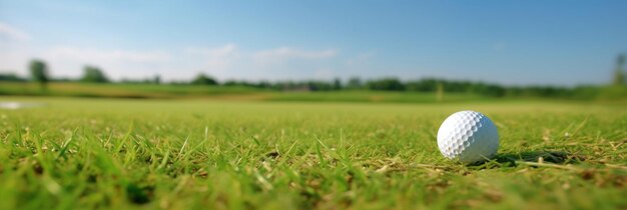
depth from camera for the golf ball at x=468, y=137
It's roughly 28.5 cm from the lens.
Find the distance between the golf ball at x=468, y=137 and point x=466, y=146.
Somewhere around 0.7 cm.
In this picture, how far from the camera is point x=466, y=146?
Somewhere near 28.3 cm.
